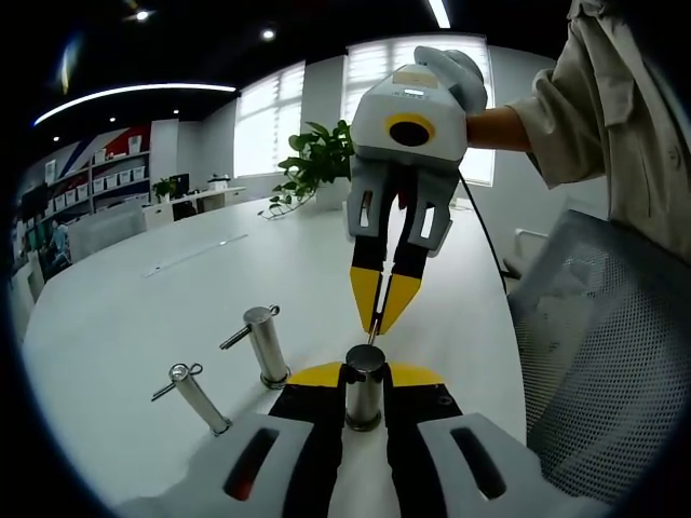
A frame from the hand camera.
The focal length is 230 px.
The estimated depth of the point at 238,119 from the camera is 3.16m.
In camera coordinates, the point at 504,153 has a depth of 1.77m.
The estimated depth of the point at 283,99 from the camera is 2.65m.
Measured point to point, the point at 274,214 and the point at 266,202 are 0.40m apart.
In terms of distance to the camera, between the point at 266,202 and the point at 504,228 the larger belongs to the point at 504,228.
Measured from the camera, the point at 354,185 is 0.16m away.
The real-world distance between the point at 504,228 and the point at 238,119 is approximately 4.57m.
